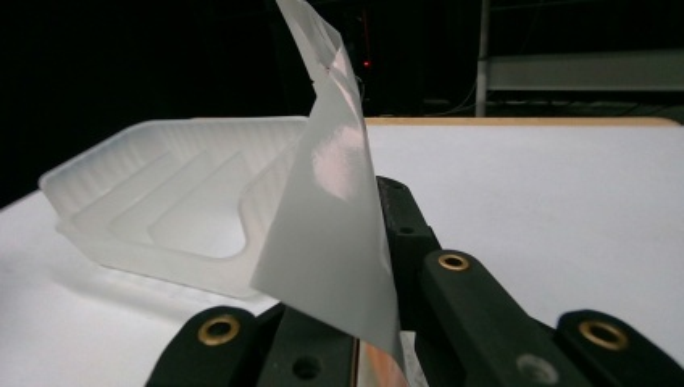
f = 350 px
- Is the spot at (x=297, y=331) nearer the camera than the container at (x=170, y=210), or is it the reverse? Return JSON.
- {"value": "spot at (x=297, y=331)"}
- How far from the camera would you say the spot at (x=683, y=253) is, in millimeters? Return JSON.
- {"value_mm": 238}
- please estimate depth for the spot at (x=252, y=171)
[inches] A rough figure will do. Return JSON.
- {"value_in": 14}
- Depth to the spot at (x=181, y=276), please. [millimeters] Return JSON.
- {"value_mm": 270}
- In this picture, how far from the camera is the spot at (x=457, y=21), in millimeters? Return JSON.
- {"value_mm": 1772}
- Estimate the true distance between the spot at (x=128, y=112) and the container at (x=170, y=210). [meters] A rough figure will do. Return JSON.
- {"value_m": 1.17}
